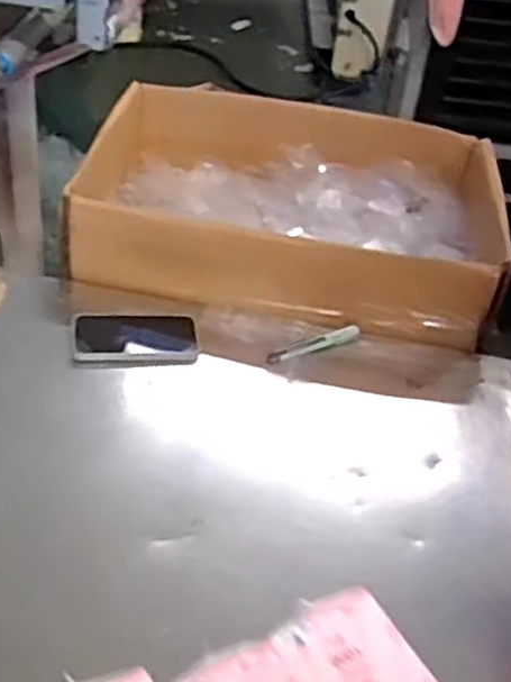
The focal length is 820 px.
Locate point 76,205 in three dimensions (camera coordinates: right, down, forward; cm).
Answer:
(-22.5, -17.1, 101.5)

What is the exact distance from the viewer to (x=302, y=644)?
56.3cm

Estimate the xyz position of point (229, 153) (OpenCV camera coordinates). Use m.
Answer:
(-0.043, -0.311, 1.348)

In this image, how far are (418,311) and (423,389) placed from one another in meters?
0.099

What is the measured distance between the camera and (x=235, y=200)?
1.278 meters

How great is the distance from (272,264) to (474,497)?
1.261ft

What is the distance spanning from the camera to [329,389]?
966 millimetres

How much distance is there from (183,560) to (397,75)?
161.2 cm

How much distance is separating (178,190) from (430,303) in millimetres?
456

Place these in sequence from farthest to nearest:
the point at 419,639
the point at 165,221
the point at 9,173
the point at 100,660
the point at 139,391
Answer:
the point at 9,173, the point at 165,221, the point at 139,391, the point at 419,639, the point at 100,660

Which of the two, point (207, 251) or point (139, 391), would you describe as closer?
point (139, 391)

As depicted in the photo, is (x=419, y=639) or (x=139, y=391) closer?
(x=419, y=639)

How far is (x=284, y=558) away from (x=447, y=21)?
1.414m

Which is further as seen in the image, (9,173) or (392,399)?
(9,173)

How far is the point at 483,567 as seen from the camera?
79.4 cm

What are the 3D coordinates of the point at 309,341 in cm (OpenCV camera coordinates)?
(6.6, 0.0, 101.9)

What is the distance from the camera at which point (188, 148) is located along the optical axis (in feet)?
4.365

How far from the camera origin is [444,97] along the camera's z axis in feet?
6.625

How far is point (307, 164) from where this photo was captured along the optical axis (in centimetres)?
133.9

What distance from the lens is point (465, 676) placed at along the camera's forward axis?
76.7cm

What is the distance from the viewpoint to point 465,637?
77.8 centimetres

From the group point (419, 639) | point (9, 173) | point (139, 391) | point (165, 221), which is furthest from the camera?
point (9, 173)

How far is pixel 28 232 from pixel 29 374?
1.102 m
